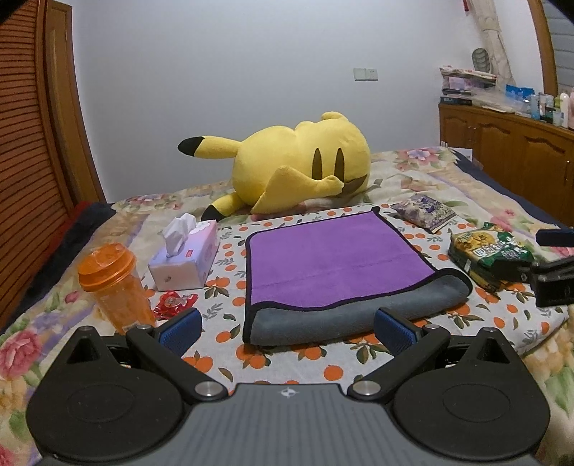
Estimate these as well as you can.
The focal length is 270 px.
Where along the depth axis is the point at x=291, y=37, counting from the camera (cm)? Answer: about 128.9 centimetres
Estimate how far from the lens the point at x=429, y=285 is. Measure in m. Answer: about 0.329 metres
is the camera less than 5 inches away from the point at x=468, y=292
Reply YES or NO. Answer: NO
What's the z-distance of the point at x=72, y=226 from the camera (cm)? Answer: about 62.6 centimetres
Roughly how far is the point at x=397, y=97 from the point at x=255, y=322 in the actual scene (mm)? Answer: about 1858 millimetres
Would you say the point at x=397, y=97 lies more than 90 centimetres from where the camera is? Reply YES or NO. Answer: YES
